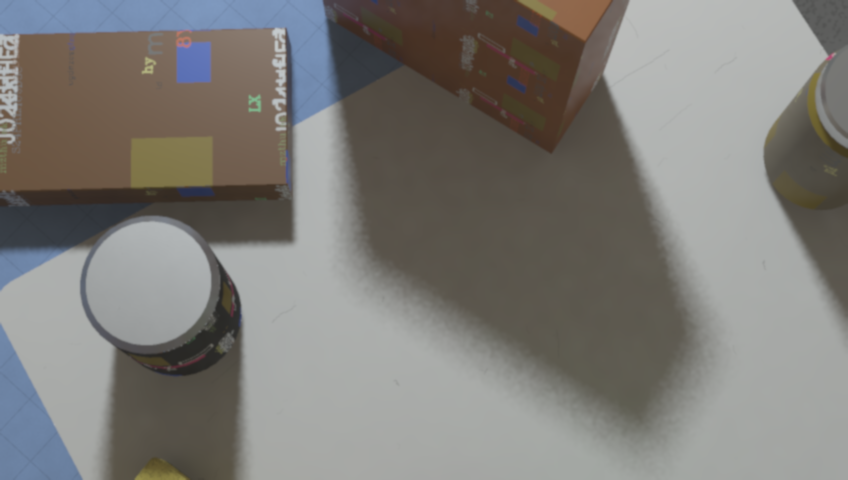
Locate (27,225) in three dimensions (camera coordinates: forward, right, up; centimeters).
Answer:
(95.1, -23.8, 0.9)

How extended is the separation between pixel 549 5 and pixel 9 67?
1.149 ft

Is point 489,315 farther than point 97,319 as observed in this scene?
Yes

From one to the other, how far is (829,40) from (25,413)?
4.296 ft

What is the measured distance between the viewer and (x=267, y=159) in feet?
3.017

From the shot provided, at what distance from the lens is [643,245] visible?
0.947 metres

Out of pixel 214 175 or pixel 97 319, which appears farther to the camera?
pixel 214 175

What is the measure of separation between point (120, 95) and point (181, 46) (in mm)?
46

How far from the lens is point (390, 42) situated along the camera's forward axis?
944 mm

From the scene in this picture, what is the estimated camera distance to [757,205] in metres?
0.952

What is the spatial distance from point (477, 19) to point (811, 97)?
7.26 inches

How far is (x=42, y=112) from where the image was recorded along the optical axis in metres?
0.925

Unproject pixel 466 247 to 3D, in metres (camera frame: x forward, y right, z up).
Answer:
(0.947, 0.025, -0.004)

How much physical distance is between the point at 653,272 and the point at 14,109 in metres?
0.389

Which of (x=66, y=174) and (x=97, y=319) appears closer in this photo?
(x=97, y=319)

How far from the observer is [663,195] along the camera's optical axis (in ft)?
3.129

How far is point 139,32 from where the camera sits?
3.068 ft

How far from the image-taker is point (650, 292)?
942 millimetres

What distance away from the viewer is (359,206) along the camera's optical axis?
952 millimetres

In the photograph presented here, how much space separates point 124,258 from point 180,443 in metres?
0.142

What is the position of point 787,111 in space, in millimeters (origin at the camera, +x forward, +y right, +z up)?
(896, 206, 73)
